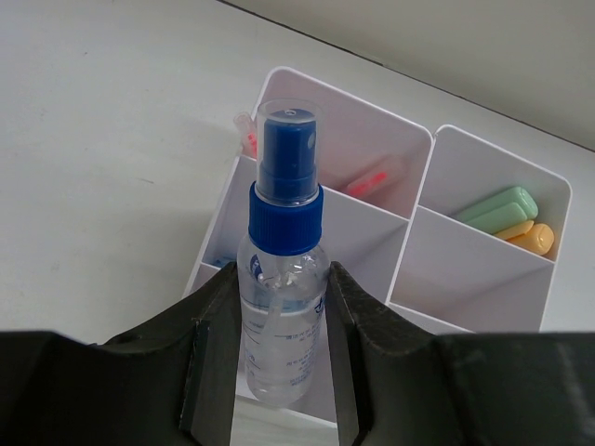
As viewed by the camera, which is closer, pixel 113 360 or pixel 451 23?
pixel 113 360

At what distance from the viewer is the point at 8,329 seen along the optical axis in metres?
0.20

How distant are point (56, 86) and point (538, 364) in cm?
36.3

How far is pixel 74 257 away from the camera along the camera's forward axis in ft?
0.77

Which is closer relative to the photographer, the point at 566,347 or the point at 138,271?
the point at 566,347

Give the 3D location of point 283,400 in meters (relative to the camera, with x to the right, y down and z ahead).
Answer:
(-0.008, 0.078, 0.163)

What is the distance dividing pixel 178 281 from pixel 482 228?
8.06 inches

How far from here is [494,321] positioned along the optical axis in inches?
9.17

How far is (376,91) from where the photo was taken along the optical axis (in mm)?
431

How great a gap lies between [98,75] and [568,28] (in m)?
0.51

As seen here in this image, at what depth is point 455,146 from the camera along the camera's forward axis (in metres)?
0.21

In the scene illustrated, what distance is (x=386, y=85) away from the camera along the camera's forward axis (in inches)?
17.48

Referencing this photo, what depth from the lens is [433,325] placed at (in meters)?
0.19

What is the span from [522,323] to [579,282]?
238 millimetres

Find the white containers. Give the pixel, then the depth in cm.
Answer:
[416, 209], 19.5 cm

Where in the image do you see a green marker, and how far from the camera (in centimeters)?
[496, 206], 23.0 centimeters

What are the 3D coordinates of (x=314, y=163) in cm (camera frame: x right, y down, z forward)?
(0.4, -1.7, 9.9)

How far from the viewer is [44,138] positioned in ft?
0.87

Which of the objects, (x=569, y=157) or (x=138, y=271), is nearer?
(x=138, y=271)

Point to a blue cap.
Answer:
(286, 209)
